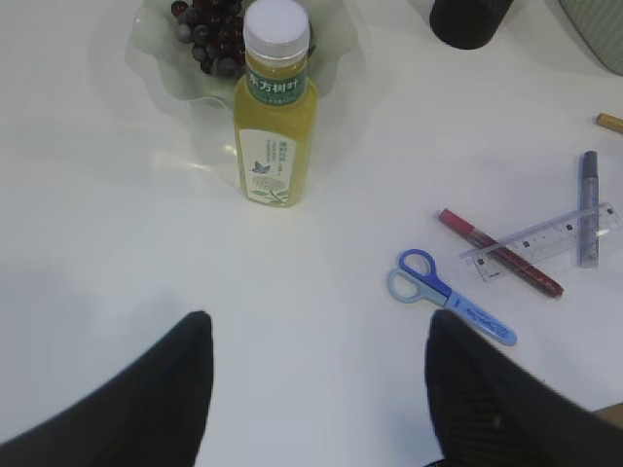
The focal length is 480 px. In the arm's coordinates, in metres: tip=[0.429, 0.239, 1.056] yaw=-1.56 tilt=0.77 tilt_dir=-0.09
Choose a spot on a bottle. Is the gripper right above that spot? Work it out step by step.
Bottle: pixel (275, 102)
Spot straight below the gripper: (280, 397)
Gap right in the image ≈ -0.014 m
Gap up in the image ≈ 0.182 m
Image right, in the arm's axes = (cos(yaw), sin(yaw)) = (cos(-1.56), sin(-1.56)) = (0.011, -1.000)
Image up, in the arm's axes = (-sin(yaw), cos(yaw)) = (1.000, 0.011)
Move = gap right · image right + gap up · image up = -0.014 · (0.011, -1.000) + 0.182 · (1.000, 0.011) = (0.182, 0.016) m
Target = tip + move = (0.429, 0.239) + (0.182, 0.016) = (0.611, 0.255) m
Length of the move = √(0.182² + 0.016²) = 0.183 m
Lined up (within 0.02 m)? 0.183 ≥ 0.02, so no
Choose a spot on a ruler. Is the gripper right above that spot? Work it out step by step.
Ruler: pixel (552, 237)
Spot straight below the gripper: (280, 397)
Gap right in the image ≈ 0.256 m
Gap up in the image ≈ 0.147 m
Image right, in the arm's axes = (cos(yaw), sin(yaw)) = (cos(-1.56), sin(-1.56)) = (0.011, -1.000)
Image up, in the arm's axes = (-sin(yaw), cos(yaw)) = (1.000, 0.011)
Move = gap right · image right + gap up · image up = 0.256 · (0.011, -1.000) + 0.147 · (1.000, 0.011) = (0.150, -0.254) m
Target = tip + move = (0.429, 0.239) + (0.150, -0.254) = (0.579, -0.015) m
Length of the move = √(0.150² + (-0.254)²) = 0.295 m
Lined up (within 0.02 m)? 0.295 ≥ 0.02, so no
